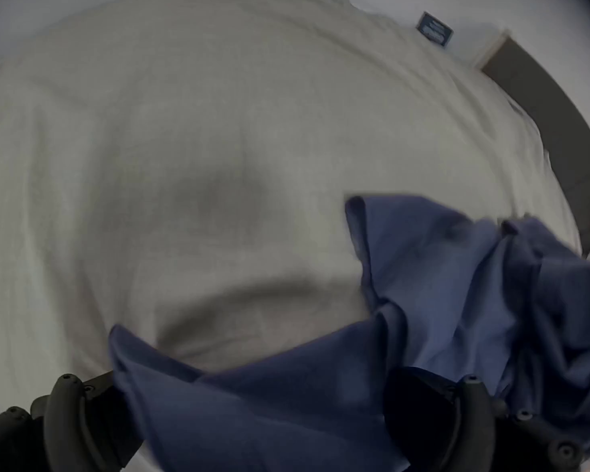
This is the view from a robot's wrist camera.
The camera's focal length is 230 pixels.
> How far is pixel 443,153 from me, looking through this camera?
It's about 0.170 m away.
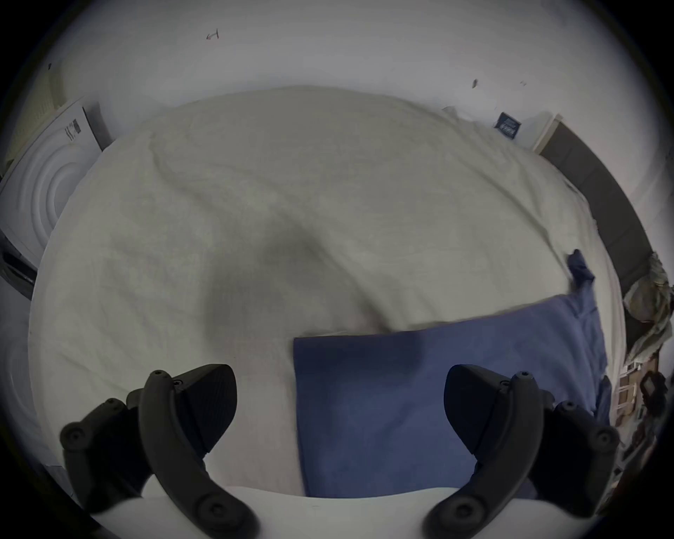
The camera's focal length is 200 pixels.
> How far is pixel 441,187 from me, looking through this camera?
It's about 0.223 m away.
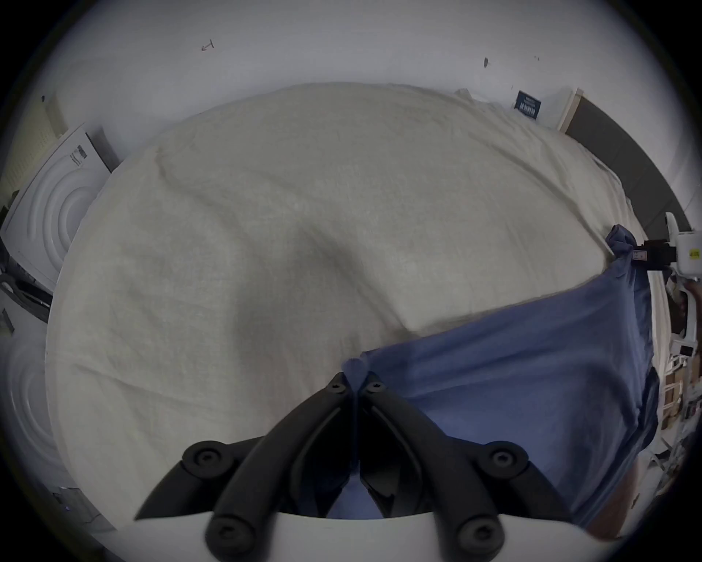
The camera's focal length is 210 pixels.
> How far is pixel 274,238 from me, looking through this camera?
It's about 0.162 m away.
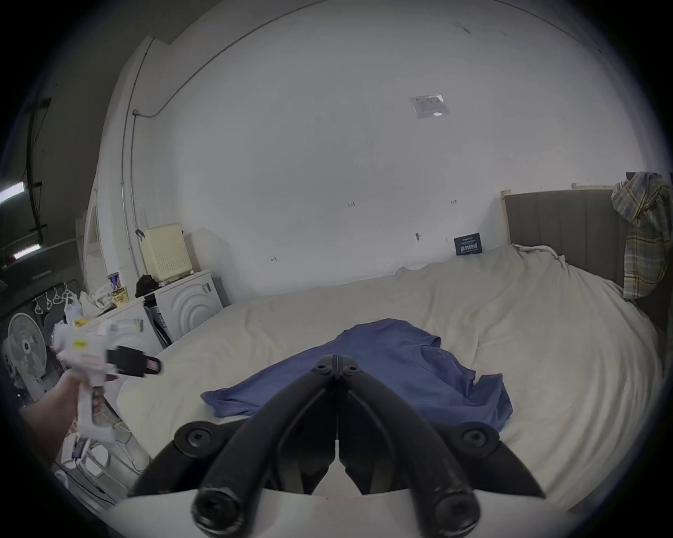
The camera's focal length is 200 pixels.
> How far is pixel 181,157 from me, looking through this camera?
It's about 1.404 m away.
